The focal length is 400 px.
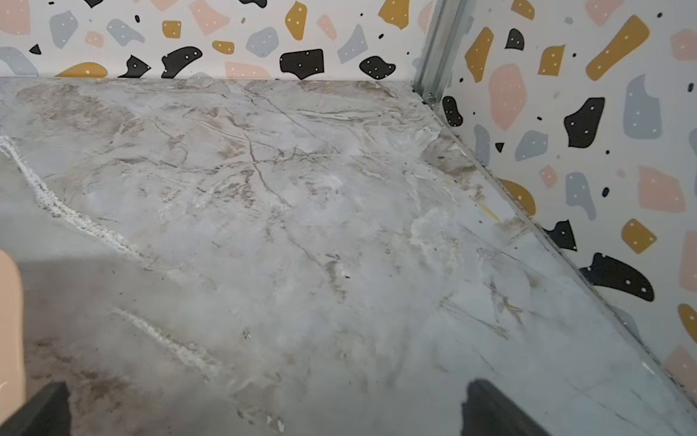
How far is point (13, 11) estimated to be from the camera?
344 millimetres

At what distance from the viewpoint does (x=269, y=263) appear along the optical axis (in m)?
0.260

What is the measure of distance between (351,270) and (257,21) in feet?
1.019

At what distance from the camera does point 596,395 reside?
254 mm

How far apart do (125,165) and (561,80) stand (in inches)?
15.18

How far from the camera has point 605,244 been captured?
376mm

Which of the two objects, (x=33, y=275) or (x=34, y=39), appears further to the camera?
(x=34, y=39)

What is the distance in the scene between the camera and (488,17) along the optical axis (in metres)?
0.463

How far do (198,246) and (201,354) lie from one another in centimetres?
7.2

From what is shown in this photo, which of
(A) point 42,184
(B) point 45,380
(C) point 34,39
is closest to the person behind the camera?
(B) point 45,380

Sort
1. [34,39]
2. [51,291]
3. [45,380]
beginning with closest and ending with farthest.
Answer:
[45,380] → [51,291] → [34,39]

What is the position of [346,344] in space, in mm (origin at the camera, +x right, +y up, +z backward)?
(-4, -64, -235)

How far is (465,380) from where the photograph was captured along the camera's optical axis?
0.240m

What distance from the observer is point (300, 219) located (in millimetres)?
295

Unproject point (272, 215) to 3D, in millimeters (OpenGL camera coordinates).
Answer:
(-57, 2, -291)

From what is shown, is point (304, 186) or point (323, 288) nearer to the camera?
point (323, 288)

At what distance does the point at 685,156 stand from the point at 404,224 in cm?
18.8

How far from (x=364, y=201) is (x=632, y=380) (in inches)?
7.05

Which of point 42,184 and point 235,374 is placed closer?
point 235,374

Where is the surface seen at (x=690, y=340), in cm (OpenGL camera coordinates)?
(22.2, -7.3, -33.1)

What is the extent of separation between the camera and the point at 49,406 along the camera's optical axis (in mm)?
78

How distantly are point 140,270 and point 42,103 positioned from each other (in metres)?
0.228

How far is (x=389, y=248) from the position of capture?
0.294 meters
